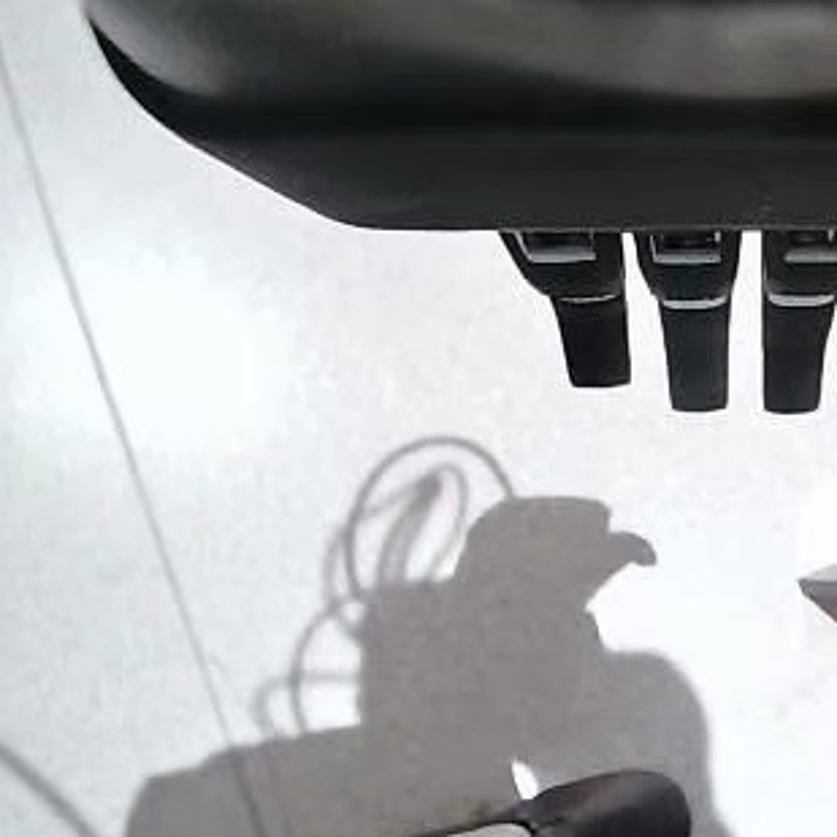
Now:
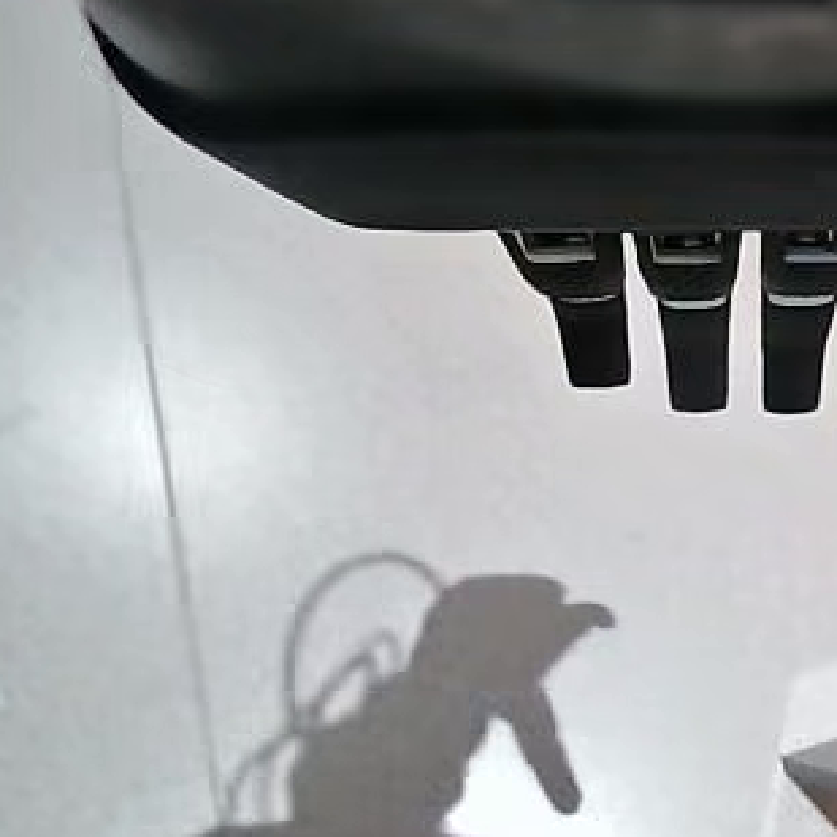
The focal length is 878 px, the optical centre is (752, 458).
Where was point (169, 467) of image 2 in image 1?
[93, 335]
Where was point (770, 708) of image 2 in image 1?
[783, 532]
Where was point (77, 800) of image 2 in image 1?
[55, 688]
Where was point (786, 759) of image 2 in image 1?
[804, 581]
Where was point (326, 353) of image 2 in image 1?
[248, 196]
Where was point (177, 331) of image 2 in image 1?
[76, 186]
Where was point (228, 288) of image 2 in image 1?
[126, 133]
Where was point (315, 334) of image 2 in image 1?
[232, 176]
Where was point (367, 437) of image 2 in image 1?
[307, 284]
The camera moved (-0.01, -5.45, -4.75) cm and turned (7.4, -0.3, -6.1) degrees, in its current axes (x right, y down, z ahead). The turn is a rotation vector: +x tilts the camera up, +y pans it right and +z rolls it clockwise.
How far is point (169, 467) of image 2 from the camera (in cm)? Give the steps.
In image 1: (93, 335)
Lens distortion: small
Without the rotation = (93, 335) rotated by (-7.4, 0.3, 6.1) degrees = (120, 382)
Disparity in y = 382 - 467 = -85 px
Pixels from centre = 382 - 458 = -76 px
Depth = (focal length × move down - pixels from centre × move ahead) / disparity = (878 × (-5.45) - (-76) × (-4.75)) / (-85) = (-4785.1 - 361) / (-85) = -5146.1 / (-85) = 60.5 cm
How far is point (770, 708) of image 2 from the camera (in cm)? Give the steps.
In image 1: (783, 532)
Lens distortion: small
Without the rotation = (783, 532) rotated by (-7.4, 0.3, 6.1) degrees = (774, 651)
Disparity in y = 651 - 708 = -57 px
Pixels from centre = 651 - 458 = 193 px
Depth = (focal length × move down - pixels from centre × move ahead) / disparity = (878 × (-5.45) - 193 × (-4.75)) / (-57) = (-4785.1 - (-916.75)) / (-57) = -3868.35 / (-57) = 67.9 cm
